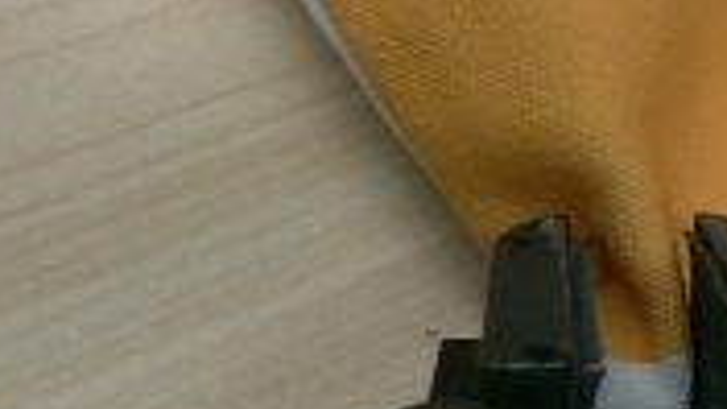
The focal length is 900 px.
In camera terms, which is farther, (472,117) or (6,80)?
(6,80)

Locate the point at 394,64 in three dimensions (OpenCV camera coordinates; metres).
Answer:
(0.004, -0.015, 0.095)

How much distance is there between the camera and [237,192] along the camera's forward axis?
0.416 feet

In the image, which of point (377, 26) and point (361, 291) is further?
point (361, 291)

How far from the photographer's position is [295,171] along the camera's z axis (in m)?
0.128

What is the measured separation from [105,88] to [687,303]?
88 mm

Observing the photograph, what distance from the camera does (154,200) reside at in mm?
126

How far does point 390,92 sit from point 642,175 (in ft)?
0.092

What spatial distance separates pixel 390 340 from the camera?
0.376ft

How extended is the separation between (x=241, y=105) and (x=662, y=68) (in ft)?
0.205

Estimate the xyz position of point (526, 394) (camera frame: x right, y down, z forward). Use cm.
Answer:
(1.3, 1.5, 7.0)

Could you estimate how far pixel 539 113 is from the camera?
3.43 inches

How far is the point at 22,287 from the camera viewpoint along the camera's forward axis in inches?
4.74

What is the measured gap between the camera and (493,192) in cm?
9.4

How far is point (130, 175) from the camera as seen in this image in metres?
0.129

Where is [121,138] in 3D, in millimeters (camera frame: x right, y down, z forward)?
(-32, -9, 132)

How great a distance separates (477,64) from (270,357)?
4.6 centimetres

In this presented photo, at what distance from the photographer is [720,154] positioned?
0.099 m

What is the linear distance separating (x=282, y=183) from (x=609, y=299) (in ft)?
0.174

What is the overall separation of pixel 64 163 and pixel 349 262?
40mm
